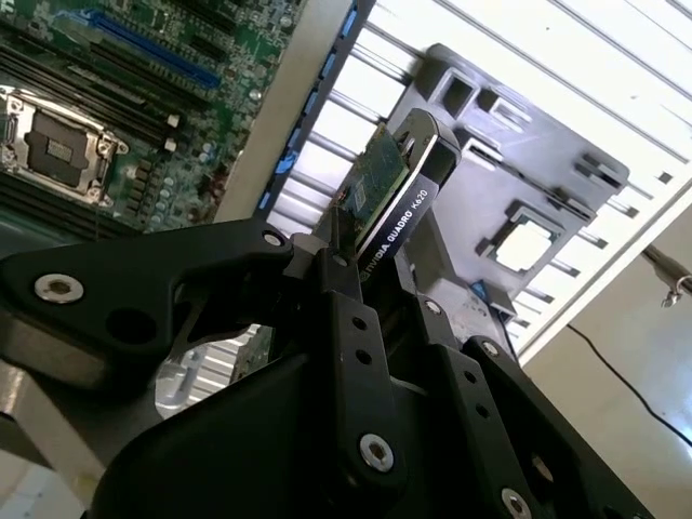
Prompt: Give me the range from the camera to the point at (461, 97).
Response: 32.2 cm.

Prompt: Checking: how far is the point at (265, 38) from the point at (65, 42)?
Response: 15.0 cm.

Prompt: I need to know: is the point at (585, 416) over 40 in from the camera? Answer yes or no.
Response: Yes.

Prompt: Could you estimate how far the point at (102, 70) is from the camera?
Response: 32.5 cm.

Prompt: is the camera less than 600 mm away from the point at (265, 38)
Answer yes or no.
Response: Yes.

